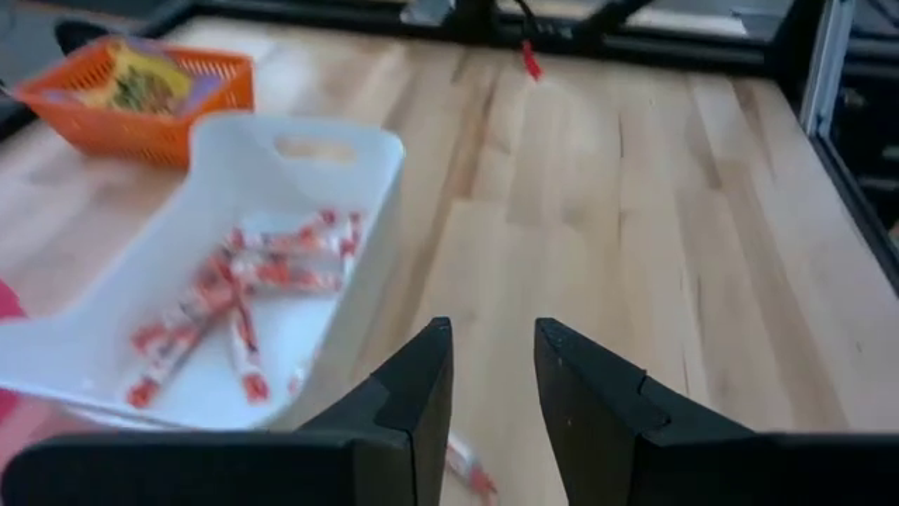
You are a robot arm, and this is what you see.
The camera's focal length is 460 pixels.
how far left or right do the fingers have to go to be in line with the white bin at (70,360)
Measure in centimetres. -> 19.6 cm to the left
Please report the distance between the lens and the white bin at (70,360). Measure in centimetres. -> about 21.8 cm
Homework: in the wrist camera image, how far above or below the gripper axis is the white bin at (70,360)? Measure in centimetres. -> 6.6 cm down
